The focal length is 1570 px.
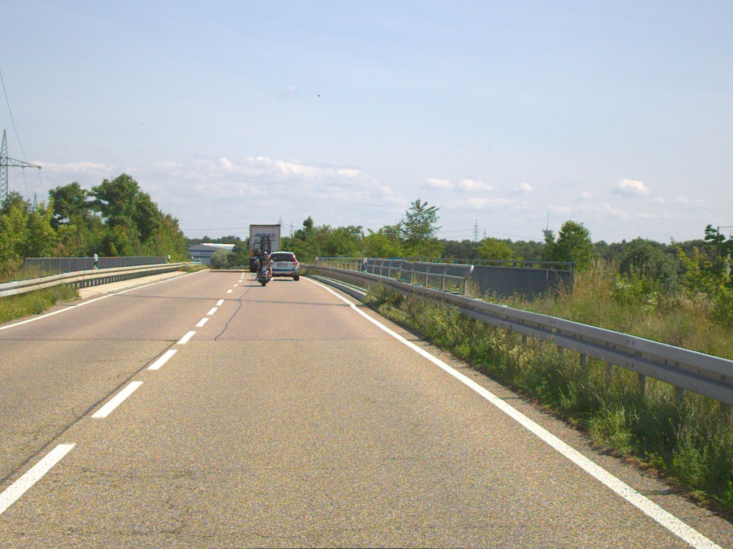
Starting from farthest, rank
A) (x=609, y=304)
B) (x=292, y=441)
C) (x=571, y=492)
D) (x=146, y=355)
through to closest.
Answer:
(x=609, y=304) > (x=146, y=355) > (x=292, y=441) > (x=571, y=492)

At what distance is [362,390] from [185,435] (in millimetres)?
4390

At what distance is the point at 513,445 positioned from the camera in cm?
1254

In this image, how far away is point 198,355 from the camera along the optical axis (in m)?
23.2

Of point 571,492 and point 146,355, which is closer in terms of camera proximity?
point 571,492

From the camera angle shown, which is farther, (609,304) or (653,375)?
(609,304)

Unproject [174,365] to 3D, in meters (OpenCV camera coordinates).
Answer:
(-2.58, 1.22, 21.07)

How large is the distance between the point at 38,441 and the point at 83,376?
21.9ft

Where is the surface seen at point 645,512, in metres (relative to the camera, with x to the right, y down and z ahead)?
(1.65, 1.40, 9.32)

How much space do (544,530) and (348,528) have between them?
1087 millimetres

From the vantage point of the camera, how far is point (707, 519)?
29.7 feet

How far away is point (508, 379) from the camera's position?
18.4 m

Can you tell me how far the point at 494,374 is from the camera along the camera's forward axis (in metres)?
19.4

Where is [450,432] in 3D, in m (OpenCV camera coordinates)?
(0.72, 1.35, 13.44)

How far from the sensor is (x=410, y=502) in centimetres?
967

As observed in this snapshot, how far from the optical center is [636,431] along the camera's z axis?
12.0 metres

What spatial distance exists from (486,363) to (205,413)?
6281mm

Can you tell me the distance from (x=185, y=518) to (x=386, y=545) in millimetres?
1393

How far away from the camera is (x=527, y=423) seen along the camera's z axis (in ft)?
46.2

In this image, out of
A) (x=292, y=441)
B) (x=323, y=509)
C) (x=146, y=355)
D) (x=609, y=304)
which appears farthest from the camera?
(x=609, y=304)

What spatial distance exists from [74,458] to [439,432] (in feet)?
10.8

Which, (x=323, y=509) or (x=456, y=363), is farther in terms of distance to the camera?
(x=456, y=363)

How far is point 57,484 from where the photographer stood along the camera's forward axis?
1037 cm
